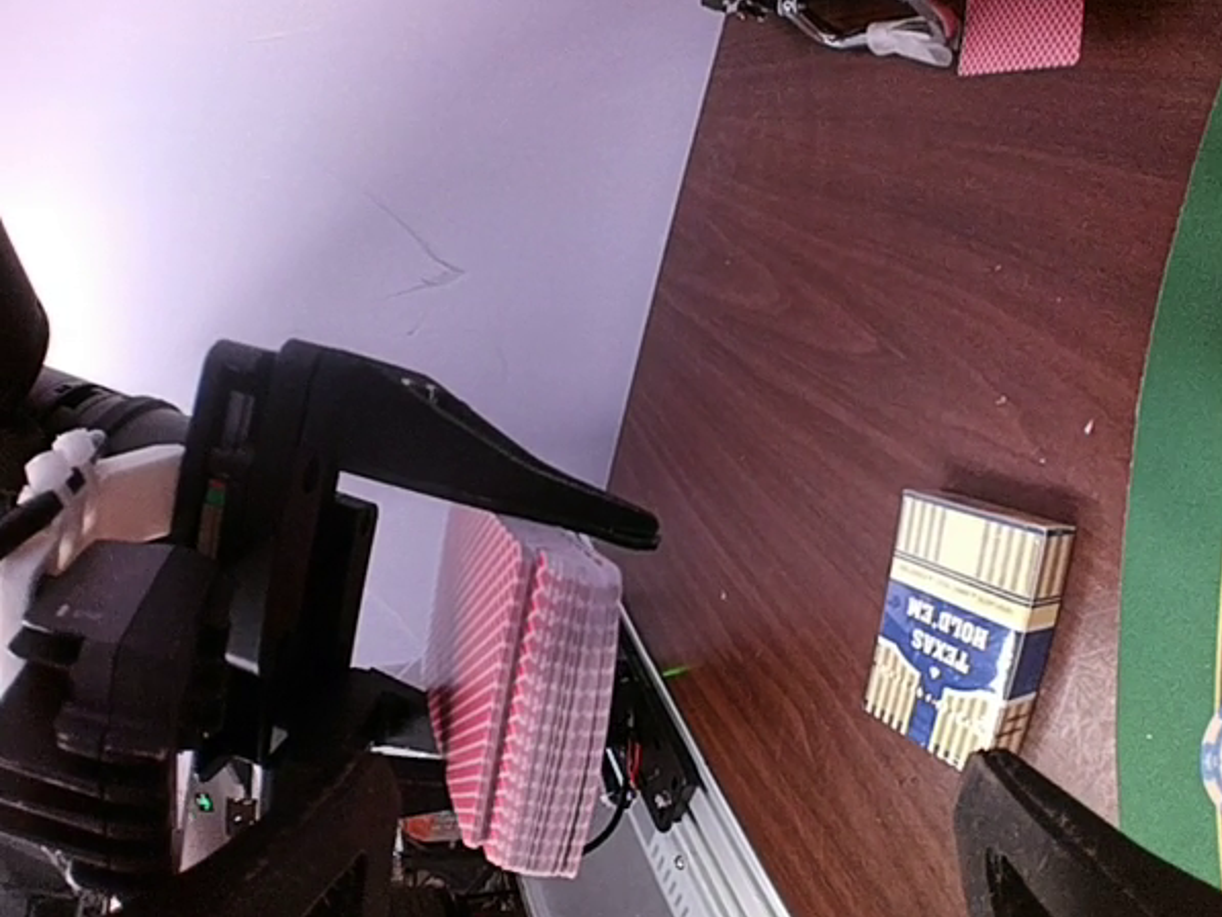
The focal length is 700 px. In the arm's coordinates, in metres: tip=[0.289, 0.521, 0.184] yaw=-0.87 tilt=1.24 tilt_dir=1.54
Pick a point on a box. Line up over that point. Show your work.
Box: at (975, 586)
Going straight down, the gripper lands at: (1178, 673)
Error right in the image ≈ -0.065 m
Error up in the image ≈ 0.034 m
Image right, in the arm's axes = (cos(yaw), sin(yaw)) = (cos(-0.87), sin(-0.87)) = (0.645, -0.764)
Image up, in the arm's axes = (-sin(yaw), cos(yaw)) = (0.764, 0.645)
Move = error right · image right + error up · image up = -0.065 · (0.645, -0.764) + 0.034 · (0.764, 0.645) = (-0.016, 0.072) m
Target = tip + move = (0.289, 0.521) + (-0.016, 0.072) = (0.273, 0.593) m
Length of the move = √((-0.016)² + 0.072²) = 0.074 m
Lined up before the move (within 0.02 m)? 0.074 ≥ 0.02, so no
